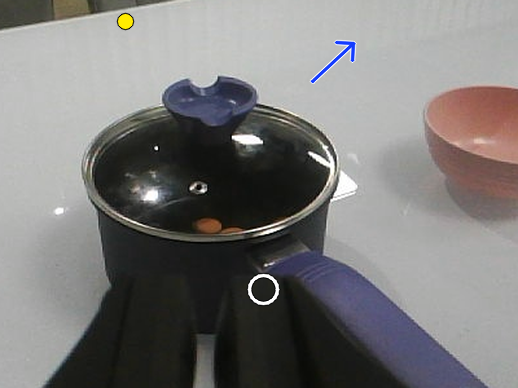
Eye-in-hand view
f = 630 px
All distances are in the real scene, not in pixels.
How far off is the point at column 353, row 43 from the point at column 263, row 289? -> 0.765 m.
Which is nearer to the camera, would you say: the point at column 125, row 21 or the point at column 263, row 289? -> The point at column 263, row 289.
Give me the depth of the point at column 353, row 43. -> 0.833 m.
